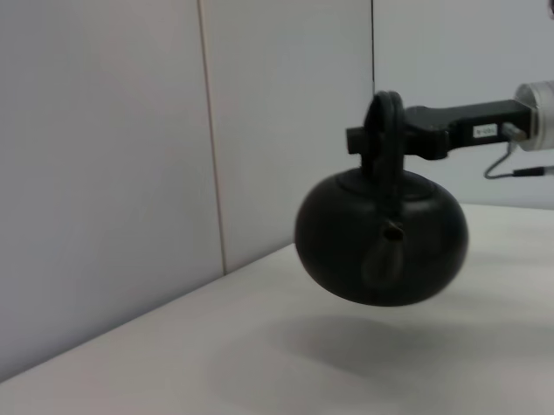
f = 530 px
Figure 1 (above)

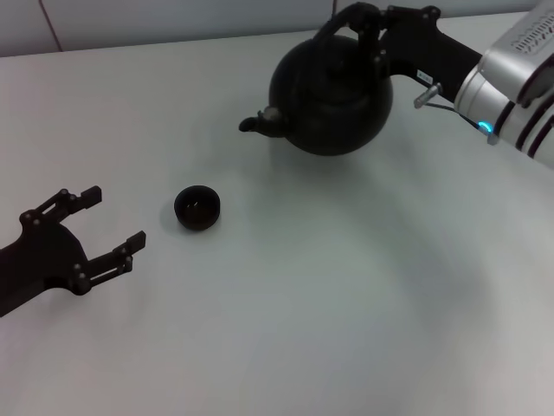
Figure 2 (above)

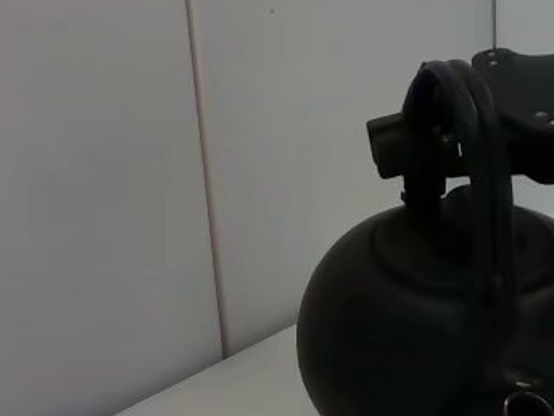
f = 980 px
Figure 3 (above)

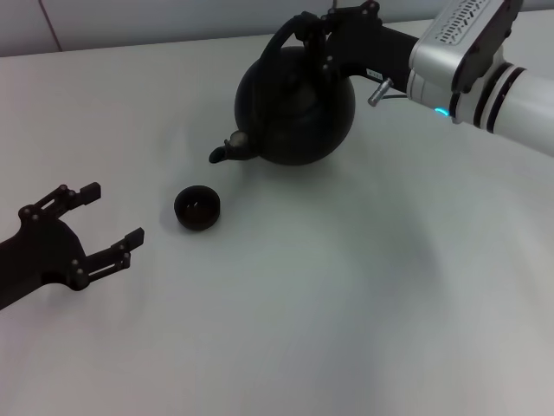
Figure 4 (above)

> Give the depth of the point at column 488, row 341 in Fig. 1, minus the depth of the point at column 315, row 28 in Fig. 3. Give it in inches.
-10.1 in.
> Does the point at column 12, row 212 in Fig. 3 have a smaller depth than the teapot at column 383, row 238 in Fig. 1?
No.
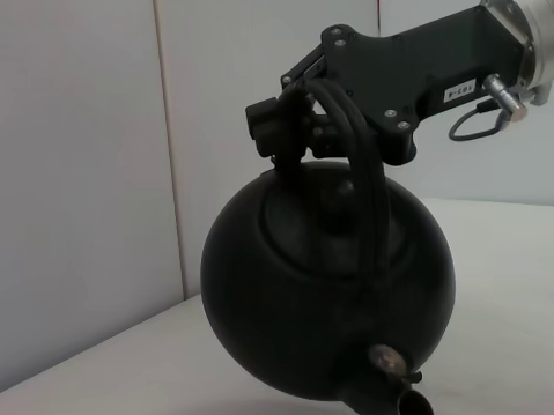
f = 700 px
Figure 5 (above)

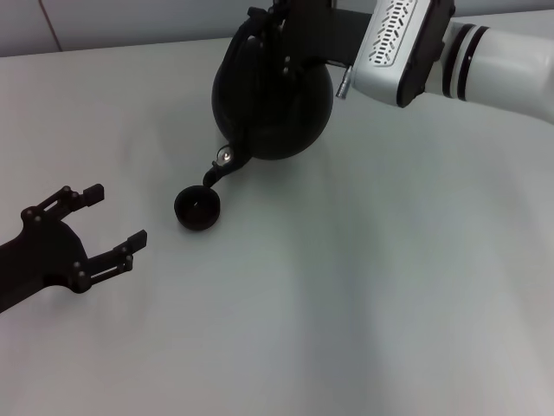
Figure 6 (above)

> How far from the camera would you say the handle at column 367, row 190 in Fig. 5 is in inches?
11.0 in.
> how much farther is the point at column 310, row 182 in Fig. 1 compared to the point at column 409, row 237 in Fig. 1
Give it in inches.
16.7 in.
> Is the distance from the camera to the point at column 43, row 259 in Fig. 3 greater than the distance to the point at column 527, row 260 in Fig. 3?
Yes.
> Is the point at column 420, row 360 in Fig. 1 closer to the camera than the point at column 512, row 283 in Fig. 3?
No.
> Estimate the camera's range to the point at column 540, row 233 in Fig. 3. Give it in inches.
13.9 in.
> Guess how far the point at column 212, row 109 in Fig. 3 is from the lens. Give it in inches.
24.0 in.
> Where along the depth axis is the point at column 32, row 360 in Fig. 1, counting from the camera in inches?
17.9 in.
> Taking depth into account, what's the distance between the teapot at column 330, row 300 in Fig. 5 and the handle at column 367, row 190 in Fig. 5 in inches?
1.9 in.
